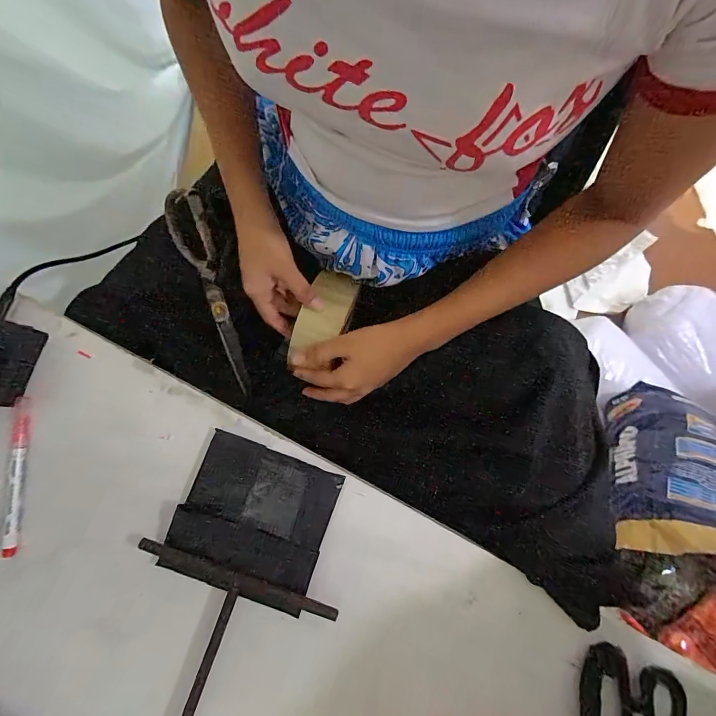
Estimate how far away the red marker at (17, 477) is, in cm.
34.6
